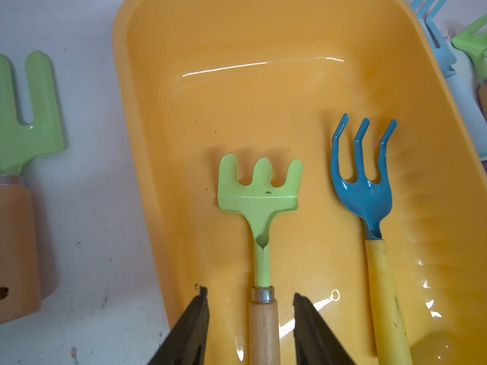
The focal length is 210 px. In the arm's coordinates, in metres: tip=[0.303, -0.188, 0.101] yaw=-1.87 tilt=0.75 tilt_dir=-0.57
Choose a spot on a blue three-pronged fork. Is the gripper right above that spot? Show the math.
Blue three-pronged fork: pixel (363, 192)
Going straight down, the gripper lands at: (224, 279)
Offset right in the picture ≈ 0.135 m
Offset up in the picture ≈ 0.073 m
Picture right, in the arm's axes = (cos(yaw), sin(yaw)) = (cos(-1.87), sin(-1.87)) = (-0.295, -0.956)
Picture up, in the arm's axes = (-sin(yaw), cos(yaw)) = (0.956, -0.295)
Move = offset right × picture right + offset up × picture up = 0.135 × (-0.295, -0.956) + 0.073 × (0.956, -0.295) = (0.030, -0.151) m
Goal = tip + move = (0.303, -0.188) + (0.030, -0.151) = (0.333, -0.339) m
Length of the move = √(0.030² + (-0.151)²) = 0.154 m
Lined up (within 0.02 m)? 0.154 ≥ 0.02, so no
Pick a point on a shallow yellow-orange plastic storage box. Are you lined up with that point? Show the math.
Shallow yellow-orange plastic storage box: pixel (272, 83)
Going straight down, the gripper lands at: (224, 279)
Offset right in the picture ≈ 0.046 m
Offset up in the picture ≈ 0.179 m
Picture right, in the arm's axes = (cos(yaw), sin(yaw)) = (cos(-1.87), sin(-1.87)) = (-0.295, -0.956)
Picture up, in the arm's axes = (-sin(yaw), cos(yaw)) = (0.956, -0.295)
Move = offset right × picture right + offset up × picture up = 0.046 × (-0.295, -0.956) + 0.179 × (0.956, -0.295) = (0.158, -0.097) m
Goal = tip + move = (0.303, -0.188) + (0.158, -0.097) = (0.461, -0.285) m
Length of the move = √(0.158² + (-0.097)²) = 0.185 m
Lined up (within 0.02 m)? 0.185 ≥ 0.02, so no
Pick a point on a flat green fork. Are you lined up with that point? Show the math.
Flat green fork: pixel (5, 139)
Going straight down, the gripper lands at: (224, 279)
Offset right in the picture ≈ -0.167 m
Offset up in the picture ≈ 0.099 m
Picture right, in the arm's axes = (cos(yaw), sin(yaw)) = (cos(-1.87), sin(-1.87)) = (-0.295, -0.956)
Picture up, in the arm's axes = (-sin(yaw), cos(yaw)) = (0.956, -0.295)
Move = offset right × picture right + offset up × picture up = -0.167 × (-0.295, -0.956) + 0.099 × (0.956, -0.295) = (0.144, 0.130) m
Goal = tip + move = (0.303, -0.188) + (0.144, 0.130) = (0.447, -0.058) m
Length of the move = √(0.144² + 0.130²) = 0.194 m
Lined up (within 0.02 m)? 0.194 ≥ 0.02, so no
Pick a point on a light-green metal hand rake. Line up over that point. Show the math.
Light-green metal hand rake: pixel (260, 195)
Going straight down, the gripper lands at: (224, 279)
Offset right in the picture ≈ 0.028 m
Offset up in the picture ≈ 0.065 m
Picture right, in the arm's axes = (cos(yaw), sin(yaw)) = (cos(-1.87), sin(-1.87)) = (-0.295, -0.956)
Picture up, in the arm's axes = (-sin(yaw), cos(yaw)) = (0.956, -0.295)
Move = offset right × picture right + offset up × picture up = 0.028 × (-0.295, -0.956) + 0.065 × (0.956, -0.295) = (0.054, -0.046) m
Goal = tip + move = (0.303, -0.188) + (0.054, -0.046) = (0.357, -0.234) m
Length of the move = √(0.054² + (-0.046)²) = 0.071 m
Lined up already (within 0.02 m)? 0.071 ≥ 0.02, so no
